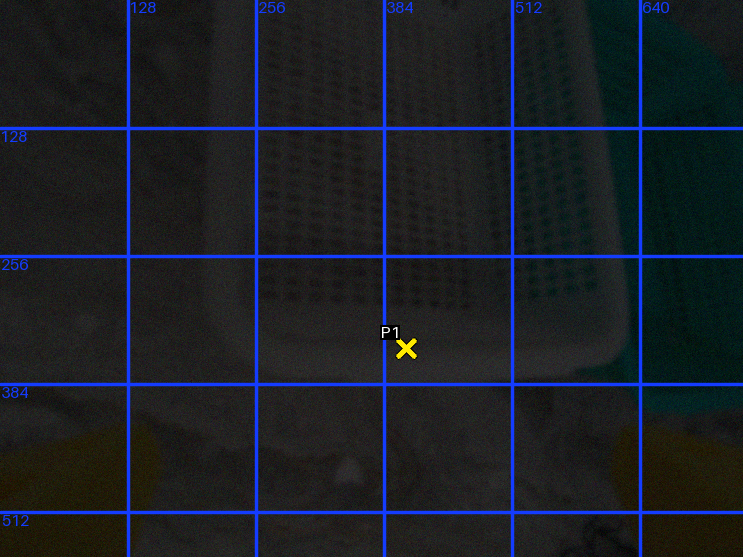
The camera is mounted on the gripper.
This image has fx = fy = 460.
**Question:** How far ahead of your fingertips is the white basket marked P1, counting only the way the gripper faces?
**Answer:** 10.8 cm

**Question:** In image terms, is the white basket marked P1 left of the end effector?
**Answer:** no

